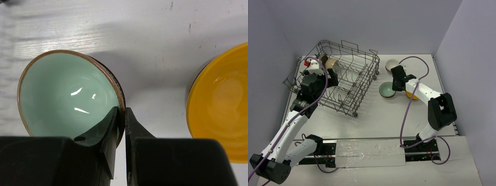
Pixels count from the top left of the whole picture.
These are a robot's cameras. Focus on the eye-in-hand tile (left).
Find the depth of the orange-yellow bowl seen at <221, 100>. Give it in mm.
Depth: 195 mm.
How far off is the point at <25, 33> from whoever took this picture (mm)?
Its depth is about 205 mm.
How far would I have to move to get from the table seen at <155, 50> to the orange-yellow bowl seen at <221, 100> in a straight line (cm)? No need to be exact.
I get 11 cm.
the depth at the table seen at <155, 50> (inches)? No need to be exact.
8 in or so.
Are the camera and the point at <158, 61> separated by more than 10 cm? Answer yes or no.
yes
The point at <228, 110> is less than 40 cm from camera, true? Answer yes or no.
yes
